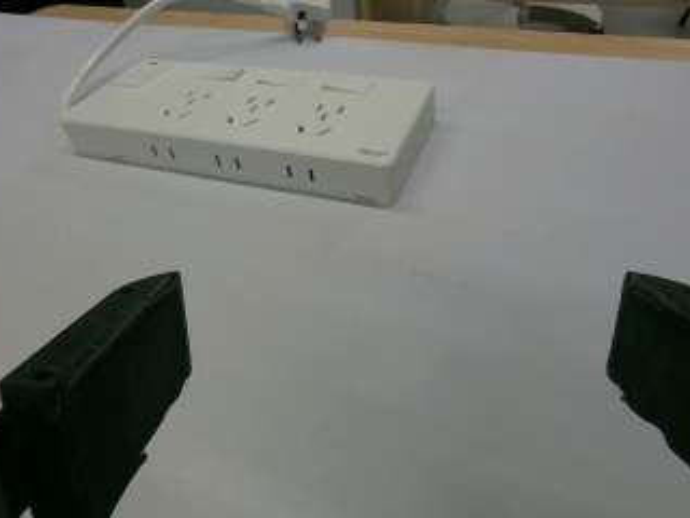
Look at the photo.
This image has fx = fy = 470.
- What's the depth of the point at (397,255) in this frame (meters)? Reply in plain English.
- Looking through the camera, the point at (397,255) is about 0.207 m away.
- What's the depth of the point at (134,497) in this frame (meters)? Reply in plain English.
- Looking through the camera, the point at (134,497) is about 0.145 m away.
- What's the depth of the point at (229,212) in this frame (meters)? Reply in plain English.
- Looking through the camera, the point at (229,212) is about 0.241 m away.
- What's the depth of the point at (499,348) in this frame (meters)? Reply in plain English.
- Looking through the camera, the point at (499,348) is about 0.169 m away.
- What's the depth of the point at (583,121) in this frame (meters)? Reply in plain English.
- Looking through the camera, the point at (583,121) is about 0.268 m away.
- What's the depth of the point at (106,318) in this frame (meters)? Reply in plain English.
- Looking through the camera, the point at (106,318) is about 0.074 m away.
